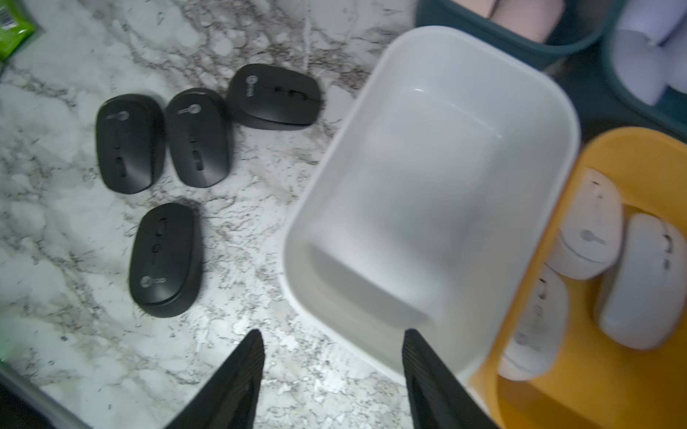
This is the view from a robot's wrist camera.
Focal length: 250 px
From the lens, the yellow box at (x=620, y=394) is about 9.2in away.
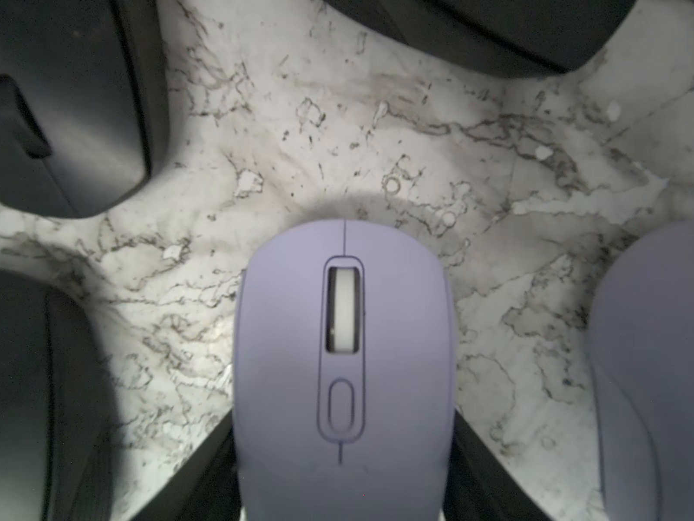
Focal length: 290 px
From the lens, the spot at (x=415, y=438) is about 2.7in away.
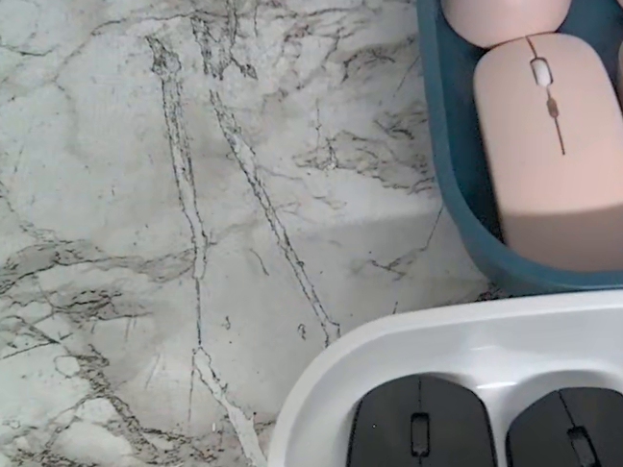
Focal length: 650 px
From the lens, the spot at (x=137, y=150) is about 12.2in away.
